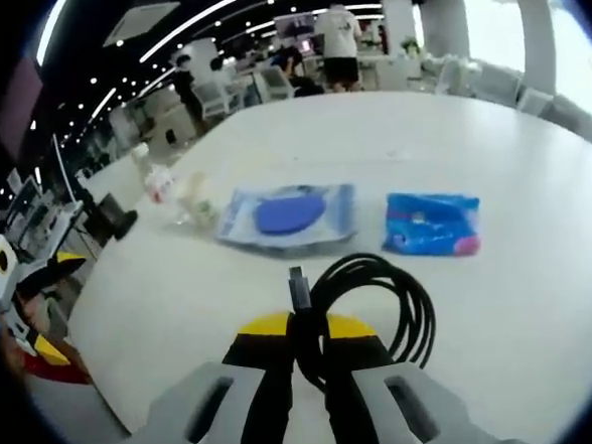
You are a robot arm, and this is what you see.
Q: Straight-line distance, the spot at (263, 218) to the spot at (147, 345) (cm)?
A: roughly 26.2 centimeters
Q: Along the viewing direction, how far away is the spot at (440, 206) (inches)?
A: roughly 8.5 inches
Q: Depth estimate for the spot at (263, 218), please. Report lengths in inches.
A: roughly 12.1 inches
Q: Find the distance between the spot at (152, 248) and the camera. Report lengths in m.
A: roughly 0.356 meters
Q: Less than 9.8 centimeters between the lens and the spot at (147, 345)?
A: no
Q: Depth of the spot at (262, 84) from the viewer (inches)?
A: roughly 111.7 inches
